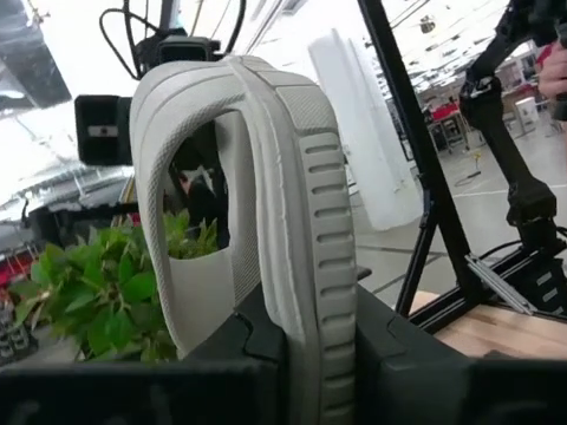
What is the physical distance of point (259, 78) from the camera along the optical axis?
0.302 ft

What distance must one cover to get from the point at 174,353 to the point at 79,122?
0.281 m

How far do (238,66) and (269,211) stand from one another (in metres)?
0.042

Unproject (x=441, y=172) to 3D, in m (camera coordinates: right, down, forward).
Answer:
(0.306, -0.077, 0.758)

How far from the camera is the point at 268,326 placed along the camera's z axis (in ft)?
0.229

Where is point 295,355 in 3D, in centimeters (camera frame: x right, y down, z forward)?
(0.2, 2.8, 7.4)

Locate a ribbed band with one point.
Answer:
(317, 319)

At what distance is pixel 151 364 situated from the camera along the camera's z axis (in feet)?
0.113

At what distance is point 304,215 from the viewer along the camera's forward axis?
79mm

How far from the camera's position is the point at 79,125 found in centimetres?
31.2

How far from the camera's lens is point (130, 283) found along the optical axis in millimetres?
384

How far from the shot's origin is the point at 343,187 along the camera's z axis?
0.080 metres

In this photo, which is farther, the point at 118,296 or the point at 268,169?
the point at 118,296

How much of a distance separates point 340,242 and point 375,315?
16 mm

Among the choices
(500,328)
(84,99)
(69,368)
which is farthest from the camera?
(500,328)

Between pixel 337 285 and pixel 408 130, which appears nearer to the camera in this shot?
pixel 337 285

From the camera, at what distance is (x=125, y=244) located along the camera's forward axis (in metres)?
0.416

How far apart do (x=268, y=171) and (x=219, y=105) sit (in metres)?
0.025
